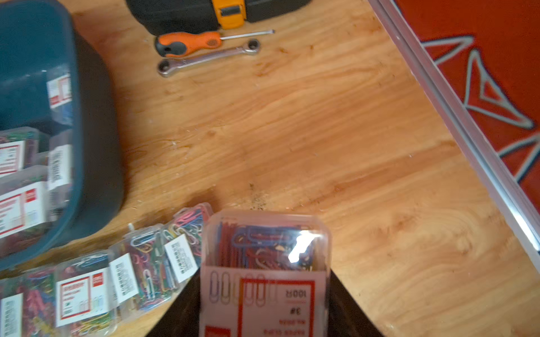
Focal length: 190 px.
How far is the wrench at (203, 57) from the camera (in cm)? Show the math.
Physical span: about 14.1 cm
Edges: (157, 70), (260, 43)
Apparent span = sqrt((260 - 157)^2 + (70 - 43)^2) = 106 px
Distance = focal length * physical span / apparent span = 190 * 14.1 / 106 = 25.3 cm
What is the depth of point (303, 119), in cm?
23.2
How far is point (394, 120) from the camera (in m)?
0.227
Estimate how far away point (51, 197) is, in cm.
17.1
